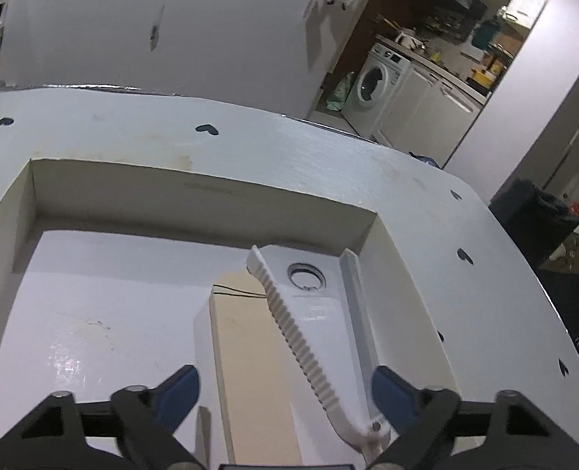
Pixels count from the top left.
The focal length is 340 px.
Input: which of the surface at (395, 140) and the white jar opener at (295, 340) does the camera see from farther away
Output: The surface at (395, 140)
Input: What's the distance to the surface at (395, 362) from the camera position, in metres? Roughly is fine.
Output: 0.22 m
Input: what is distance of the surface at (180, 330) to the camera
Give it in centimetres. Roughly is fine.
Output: 19 cm
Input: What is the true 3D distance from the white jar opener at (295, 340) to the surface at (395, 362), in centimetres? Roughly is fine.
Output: 7 cm
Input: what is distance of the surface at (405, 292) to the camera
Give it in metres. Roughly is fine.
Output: 0.23 m
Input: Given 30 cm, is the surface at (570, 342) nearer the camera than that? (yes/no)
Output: No
